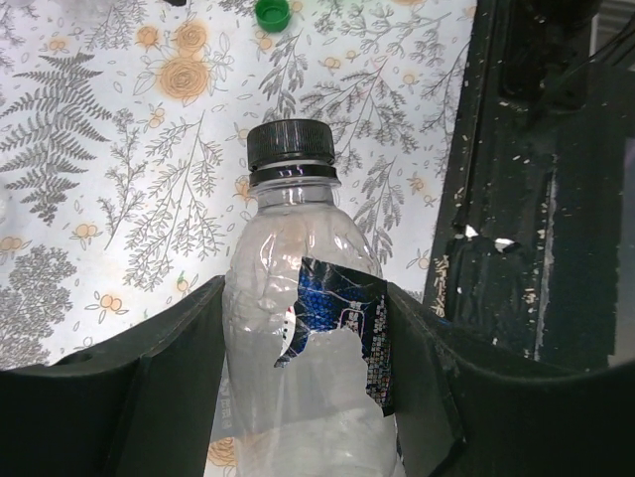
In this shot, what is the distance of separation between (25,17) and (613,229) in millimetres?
536

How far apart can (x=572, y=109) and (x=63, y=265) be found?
43.4 cm

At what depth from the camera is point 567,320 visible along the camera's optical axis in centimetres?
28.6

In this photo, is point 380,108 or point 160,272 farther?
point 380,108

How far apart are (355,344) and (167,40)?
34.4 centimetres

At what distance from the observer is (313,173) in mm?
121

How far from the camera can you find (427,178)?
31.2cm

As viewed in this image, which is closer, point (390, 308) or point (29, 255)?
point (390, 308)

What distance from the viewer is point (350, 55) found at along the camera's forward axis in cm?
33.9

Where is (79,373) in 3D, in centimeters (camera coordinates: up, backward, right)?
(-2.0, -6.0, -3.6)

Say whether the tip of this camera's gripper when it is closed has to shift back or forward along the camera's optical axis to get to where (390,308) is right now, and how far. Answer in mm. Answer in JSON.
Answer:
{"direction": "back", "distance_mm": 20}

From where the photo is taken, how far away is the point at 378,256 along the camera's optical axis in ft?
0.978

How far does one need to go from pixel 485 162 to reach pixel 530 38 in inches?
4.87

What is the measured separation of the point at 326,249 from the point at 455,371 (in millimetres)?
48

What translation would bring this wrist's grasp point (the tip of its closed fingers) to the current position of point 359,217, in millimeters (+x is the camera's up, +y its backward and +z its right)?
(38, -156, 40)

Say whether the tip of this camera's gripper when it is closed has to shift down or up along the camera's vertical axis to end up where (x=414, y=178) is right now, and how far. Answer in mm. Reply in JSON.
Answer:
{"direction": "up", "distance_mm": 69}

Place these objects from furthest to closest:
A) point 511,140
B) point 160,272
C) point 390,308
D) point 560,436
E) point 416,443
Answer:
point 511,140 > point 160,272 > point 390,308 > point 416,443 > point 560,436

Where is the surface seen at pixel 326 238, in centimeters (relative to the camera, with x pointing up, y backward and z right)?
(0.1, -11.1, 0.5)

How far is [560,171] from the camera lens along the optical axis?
313mm

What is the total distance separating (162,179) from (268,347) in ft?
0.810

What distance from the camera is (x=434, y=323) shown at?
100mm

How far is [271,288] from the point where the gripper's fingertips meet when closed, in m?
0.042

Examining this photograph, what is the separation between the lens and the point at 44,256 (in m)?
0.300

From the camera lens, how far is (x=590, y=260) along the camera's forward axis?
0.970 ft

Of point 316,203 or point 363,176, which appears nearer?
point 316,203

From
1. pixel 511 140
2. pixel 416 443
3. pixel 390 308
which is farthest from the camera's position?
pixel 511 140

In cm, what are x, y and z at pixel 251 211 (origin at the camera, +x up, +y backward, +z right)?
(2.4, -30.7, -4.6)
